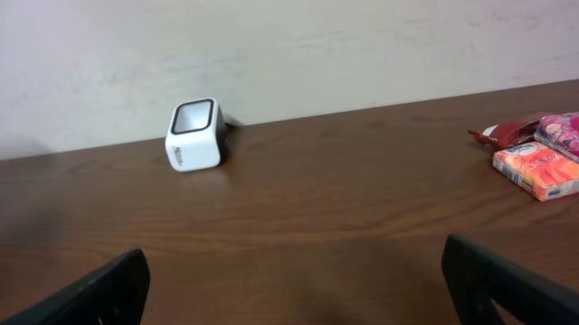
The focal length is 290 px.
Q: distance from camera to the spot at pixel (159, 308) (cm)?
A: Roughly 28.8 cm.
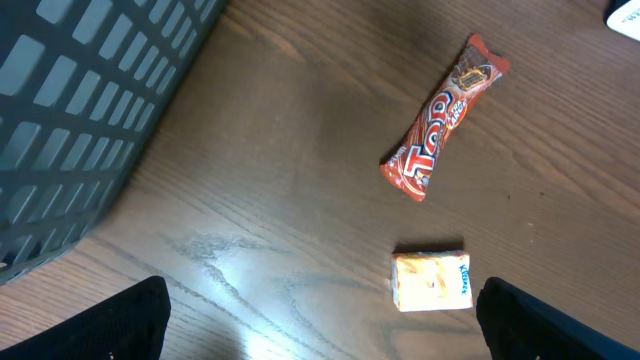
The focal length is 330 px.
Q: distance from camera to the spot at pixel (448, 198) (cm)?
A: Roughly 34.0 cm.
